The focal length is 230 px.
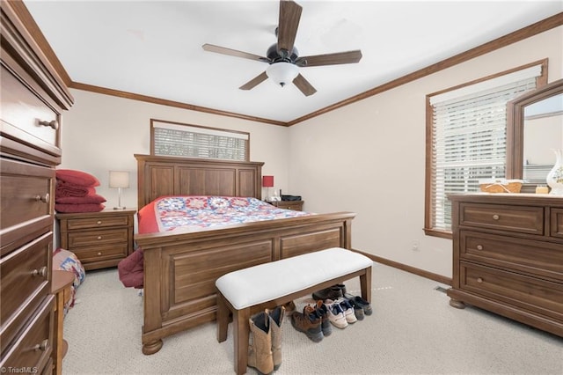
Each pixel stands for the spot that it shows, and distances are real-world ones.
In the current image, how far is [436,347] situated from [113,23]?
3.67 metres

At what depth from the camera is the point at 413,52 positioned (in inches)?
99.1

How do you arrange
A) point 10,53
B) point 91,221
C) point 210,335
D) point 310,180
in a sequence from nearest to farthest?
point 10,53 → point 210,335 → point 91,221 → point 310,180

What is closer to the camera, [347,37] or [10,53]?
[10,53]

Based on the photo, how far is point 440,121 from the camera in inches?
111

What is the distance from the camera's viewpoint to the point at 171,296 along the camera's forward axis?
162 cm

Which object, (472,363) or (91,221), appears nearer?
(472,363)

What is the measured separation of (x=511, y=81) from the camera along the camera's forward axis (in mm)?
2246

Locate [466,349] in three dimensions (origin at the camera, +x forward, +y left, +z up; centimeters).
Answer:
(160, -128, -112)

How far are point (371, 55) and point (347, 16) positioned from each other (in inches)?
29.8

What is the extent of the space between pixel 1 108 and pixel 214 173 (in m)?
3.80

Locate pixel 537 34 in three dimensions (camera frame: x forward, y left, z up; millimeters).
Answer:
(2098, -2315, 1378)

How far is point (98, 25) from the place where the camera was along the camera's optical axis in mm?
2082

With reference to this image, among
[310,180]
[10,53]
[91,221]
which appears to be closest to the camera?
[10,53]

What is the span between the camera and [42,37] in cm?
224

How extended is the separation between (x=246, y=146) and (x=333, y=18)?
312 centimetres

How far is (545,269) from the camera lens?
1.68 meters

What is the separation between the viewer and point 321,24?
6.73ft

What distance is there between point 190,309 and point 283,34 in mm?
2172

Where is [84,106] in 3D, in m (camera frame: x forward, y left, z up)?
(3.36, 2.85, 1.17)

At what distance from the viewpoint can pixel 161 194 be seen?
3.81 m

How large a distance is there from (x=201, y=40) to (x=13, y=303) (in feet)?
8.04

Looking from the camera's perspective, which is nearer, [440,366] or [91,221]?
[440,366]
